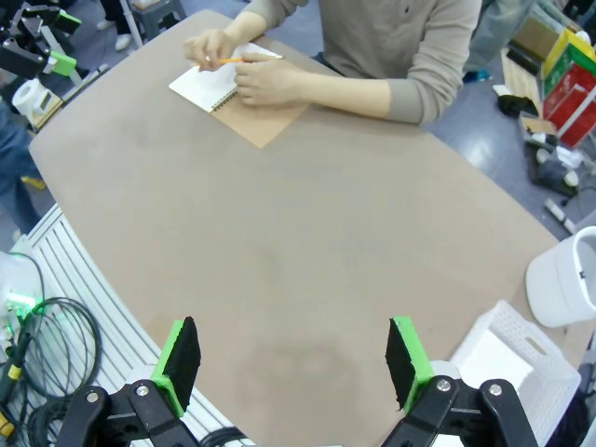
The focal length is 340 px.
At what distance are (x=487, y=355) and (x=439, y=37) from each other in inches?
22.33

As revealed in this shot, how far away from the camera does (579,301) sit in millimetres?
354

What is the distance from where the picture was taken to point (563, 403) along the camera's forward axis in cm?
34.6

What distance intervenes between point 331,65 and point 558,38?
7.661 feet

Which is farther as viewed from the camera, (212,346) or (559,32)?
(559,32)

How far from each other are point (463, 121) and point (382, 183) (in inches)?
61.39

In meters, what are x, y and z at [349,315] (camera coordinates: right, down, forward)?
(0.073, 0.122, 0.478)

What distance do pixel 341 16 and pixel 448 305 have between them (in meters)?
0.648

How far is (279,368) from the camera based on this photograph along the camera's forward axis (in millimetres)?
450

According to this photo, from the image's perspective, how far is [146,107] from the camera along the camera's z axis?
63.0 cm

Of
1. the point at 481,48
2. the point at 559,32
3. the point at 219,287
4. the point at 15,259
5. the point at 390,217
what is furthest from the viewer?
the point at 559,32

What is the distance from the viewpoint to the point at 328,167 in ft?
1.865

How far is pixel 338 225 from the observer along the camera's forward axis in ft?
1.735

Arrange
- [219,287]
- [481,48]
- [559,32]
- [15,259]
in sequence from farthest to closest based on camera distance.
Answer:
1. [559,32]
2. [481,48]
3. [15,259]
4. [219,287]

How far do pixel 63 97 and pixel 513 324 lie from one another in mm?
2746

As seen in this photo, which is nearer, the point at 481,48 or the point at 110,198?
the point at 110,198

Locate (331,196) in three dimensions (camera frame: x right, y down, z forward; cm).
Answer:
(5.2, -5.7, 54.9)

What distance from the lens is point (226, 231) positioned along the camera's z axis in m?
0.526

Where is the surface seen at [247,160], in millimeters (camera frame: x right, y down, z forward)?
(-90, -122, 574)

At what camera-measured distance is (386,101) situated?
560 millimetres

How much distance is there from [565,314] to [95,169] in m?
0.866

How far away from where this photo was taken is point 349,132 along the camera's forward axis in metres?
0.597
